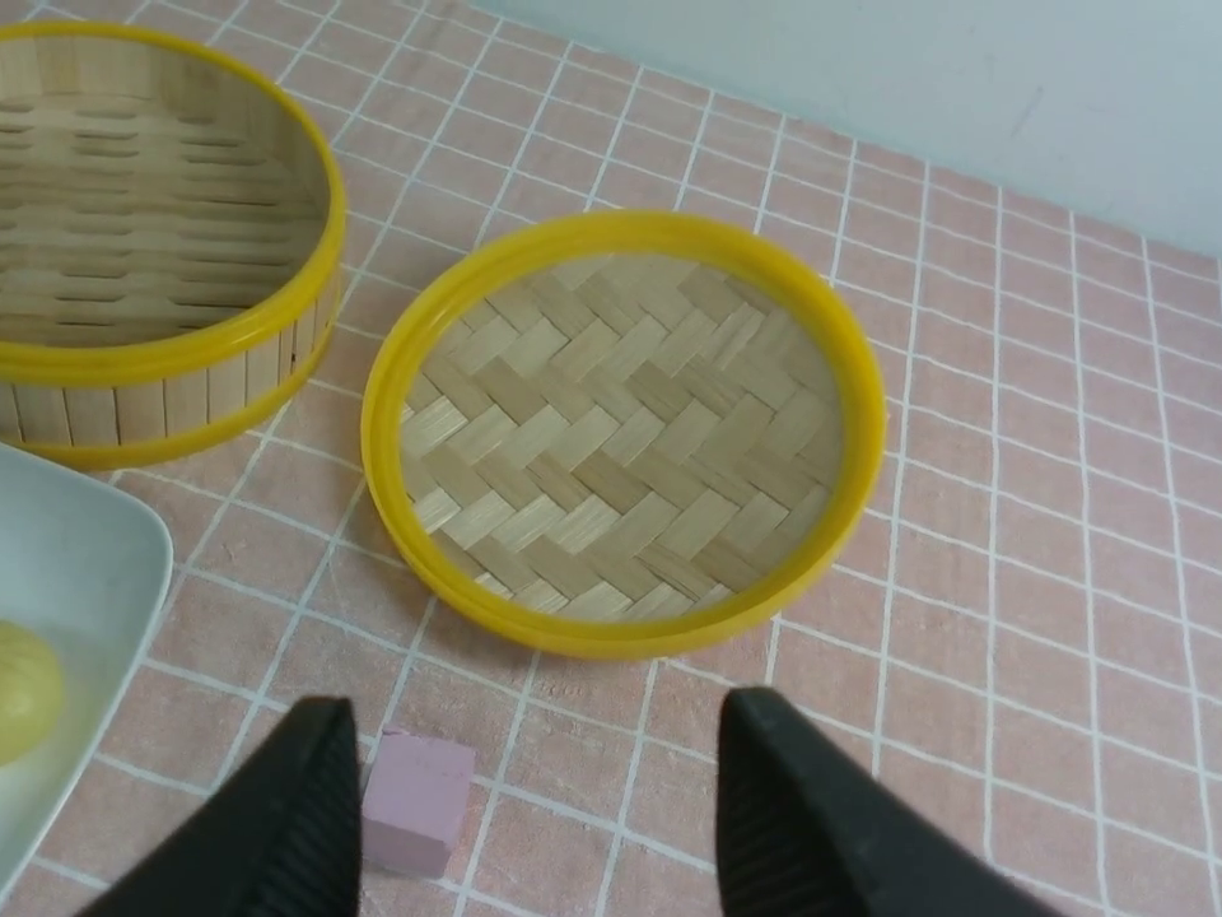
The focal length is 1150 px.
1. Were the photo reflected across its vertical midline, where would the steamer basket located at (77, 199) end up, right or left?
right
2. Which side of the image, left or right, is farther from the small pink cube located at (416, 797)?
right
